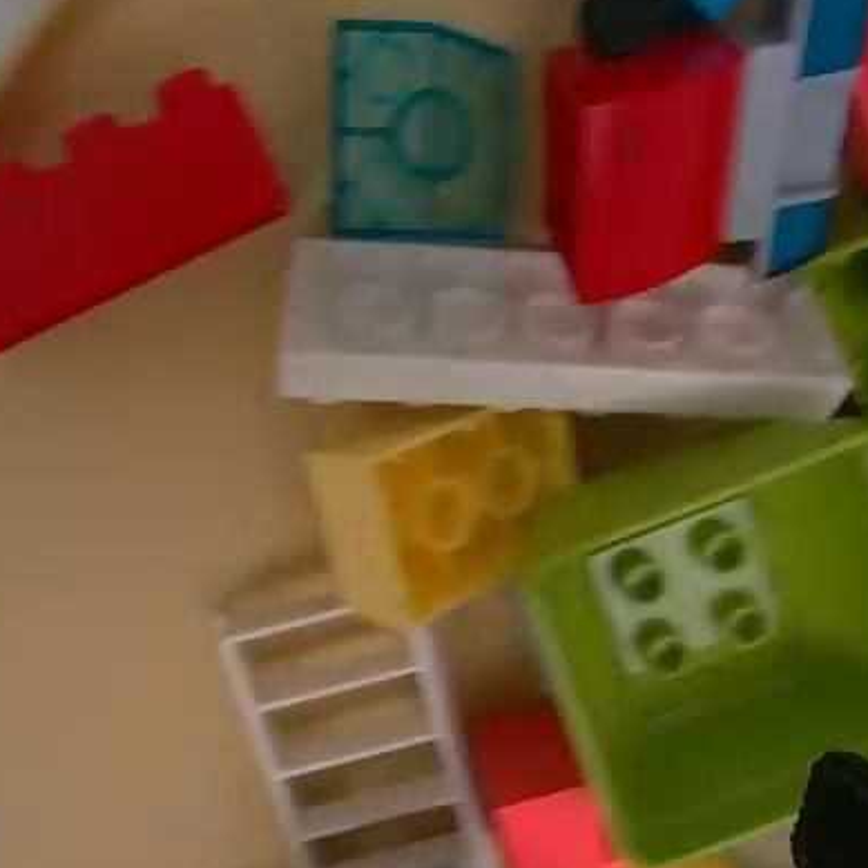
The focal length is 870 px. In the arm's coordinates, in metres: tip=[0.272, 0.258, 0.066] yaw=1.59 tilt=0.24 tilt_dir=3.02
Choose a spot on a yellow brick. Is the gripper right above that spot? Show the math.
Yellow brick: at (427, 516)
Going straight down, the gripper lands at: (372, 611)
Offset right in the picture ≈ 0.009 m
Offset up in the picture ≈ 0.018 m
Picture right, in the arm's axes = (cos(yaw), sin(yaw)) = (cos(1.59), sin(1.59)) = (-0.019, 1.000)
Picture up, in the arm's axes = (-sin(yaw), cos(yaw)) = (-1.000, -0.019)
Move = offset right × picture right + offset up × picture up = 0.009 × (-0.019, 1.000) + 0.018 × (-1.000, -0.019) = (-0.018, 0.009) m
Target = tip + move = (0.272, 0.258) + (-0.018, 0.009) = (0.254, 0.267) m
Distance to move = √((-0.018)² + 0.009²) = 0.02012 m
Lined up (within 0.02 m)? 0.02012 ≥ 0.02, so no
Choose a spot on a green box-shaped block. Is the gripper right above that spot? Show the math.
Green box-shaped block: at (762, 639)
Going straight down, the gripper lands at: (372, 611)
Offset right in the picture ≈ 0.075 m
Offset up in the picture ≈ -0.009 m
Picture right, in the arm's axes = (cos(yaw), sin(yaw)) = (cos(1.59), sin(1.59)) = (-0.019, 1.000)
Picture up, in the arm's axes = (-sin(yaw), cos(yaw)) = (-1.000, -0.019)
Move = offset right × picture right + offset up × picture up = 0.075 × (-0.019, 1.000) + (-0.009) × (-1.000, -0.019) = (0.008, 0.075) m
Target = tip + move = (0.272, 0.258) + (0.008, 0.075) = (0.280, 0.333) m
Distance to move = √(0.008² + 0.075²) = 0.075 m
Lined up (within 0.02 m)? 0.075 ≥ 0.02, so no
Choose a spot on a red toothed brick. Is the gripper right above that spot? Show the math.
Red toothed brick: at (83, 228)
Going straight down, the gripper lands at: (372, 611)
Offset right in the picture ≈ -0.044 m
Offset up in the picture ≈ 0.066 m
Picture right, in the arm's axes = (cos(yaw), sin(yaw)) = (cos(1.59), sin(1.59)) = (-0.019, 1.000)
Picture up, in the arm's axes = (-sin(yaw), cos(yaw)) = (-1.000, -0.019)
Move = offset right × picture right + offset up × picture up = -0.044 × (-0.019, 1.000) + 0.066 × (-1.000, -0.019) = (-0.065, -0.045) m
Target = tip + move = (0.272, 0.258) + (-0.065, -0.045) = (0.207, 0.213) m
Distance to move = √((-0.065)² + (-0.045)²) = 0.079 m
Lined up (within 0.02 m)? 0.079 ≥ 0.02, so no
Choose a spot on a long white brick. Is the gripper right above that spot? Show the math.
Long white brick: at (563, 333)
Going straight down, the gripper lands at: (372, 611)
Offset right in the picture ≈ 0.033 m
Offset up in the picture ≈ 0.048 m
Picture right, in the arm's axes = (cos(yaw), sin(yaw)) = (cos(1.59), sin(1.59)) = (-0.019, 1.000)
Picture up, in the arm's axes = (-sin(yaw), cos(yaw)) = (-1.000, -0.019)
Move = offset right × picture right + offset up × picture up = 0.033 × (-0.019, 1.000) + 0.048 × (-1.000, -0.019) = (-0.049, 0.032) m
Target = tip + move = (0.272, 0.258) + (-0.049, 0.032) = (0.223, 0.290) m
Distance to move = √((-0.049)² + 0.032²) = 0.059 m
Lined up (within 0.02 m)? 0.059 ≥ 0.02, so no
